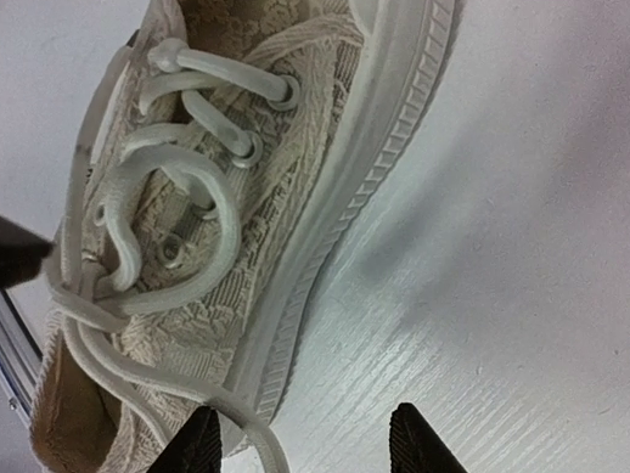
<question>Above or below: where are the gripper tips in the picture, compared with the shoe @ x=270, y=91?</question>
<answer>The gripper tips appear below the shoe @ x=270, y=91 in the picture.</answer>
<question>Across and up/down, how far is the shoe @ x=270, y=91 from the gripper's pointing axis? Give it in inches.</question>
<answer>The gripper should go 0.4 in to the left and 2.8 in up.</answer>
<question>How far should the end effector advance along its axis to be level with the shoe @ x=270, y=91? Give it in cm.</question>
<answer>3.8 cm.</answer>
